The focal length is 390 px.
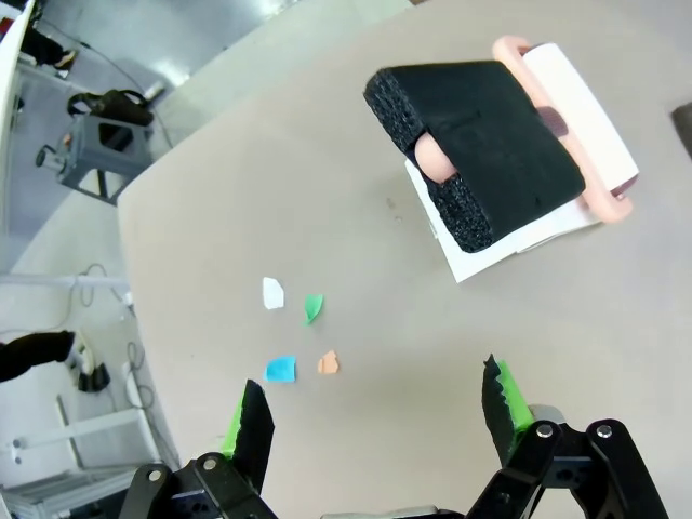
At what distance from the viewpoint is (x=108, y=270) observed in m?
1.668

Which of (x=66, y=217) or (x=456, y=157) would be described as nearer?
(x=456, y=157)

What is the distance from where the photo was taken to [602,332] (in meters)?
0.241

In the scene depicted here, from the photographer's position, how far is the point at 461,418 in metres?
0.274

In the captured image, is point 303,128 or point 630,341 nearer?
point 630,341

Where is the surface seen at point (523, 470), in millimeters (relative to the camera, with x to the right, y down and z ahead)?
(41, 46, 80)

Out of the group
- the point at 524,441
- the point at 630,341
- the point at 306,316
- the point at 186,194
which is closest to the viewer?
the point at 524,441

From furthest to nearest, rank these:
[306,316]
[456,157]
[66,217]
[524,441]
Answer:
[66,217]
[306,316]
[456,157]
[524,441]

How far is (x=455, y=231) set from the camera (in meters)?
0.139

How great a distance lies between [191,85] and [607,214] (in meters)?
1.845

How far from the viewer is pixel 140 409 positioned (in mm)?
1477

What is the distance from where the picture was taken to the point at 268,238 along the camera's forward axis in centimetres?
33.6

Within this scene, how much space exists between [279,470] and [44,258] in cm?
255.5

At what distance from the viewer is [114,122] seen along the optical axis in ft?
4.341

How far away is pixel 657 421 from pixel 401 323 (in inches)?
8.73

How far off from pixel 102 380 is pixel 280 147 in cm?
191.7

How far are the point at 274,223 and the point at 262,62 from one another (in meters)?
1.415

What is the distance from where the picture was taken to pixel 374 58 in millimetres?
308

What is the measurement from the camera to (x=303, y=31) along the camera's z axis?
136.2 centimetres

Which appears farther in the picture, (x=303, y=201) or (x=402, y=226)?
(x=303, y=201)

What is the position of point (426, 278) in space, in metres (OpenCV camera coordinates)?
(0.055, -0.001, 0.288)

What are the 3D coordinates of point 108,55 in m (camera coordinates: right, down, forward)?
(-1.505, -1.379, 1.782)

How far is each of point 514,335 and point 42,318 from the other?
2737mm
